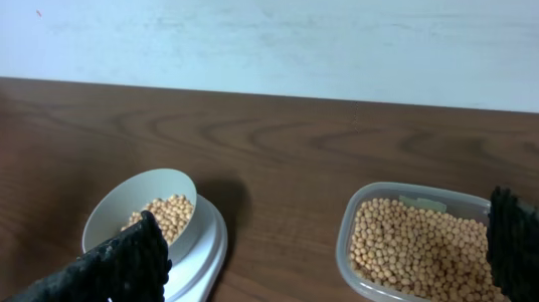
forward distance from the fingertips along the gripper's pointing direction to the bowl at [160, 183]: 25.5 centimeters.
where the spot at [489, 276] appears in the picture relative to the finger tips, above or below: Below.
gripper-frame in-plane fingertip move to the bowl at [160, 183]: Left: 19.0 centimeters; down: 16.4 centimeters.
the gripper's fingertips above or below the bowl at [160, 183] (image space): Below.
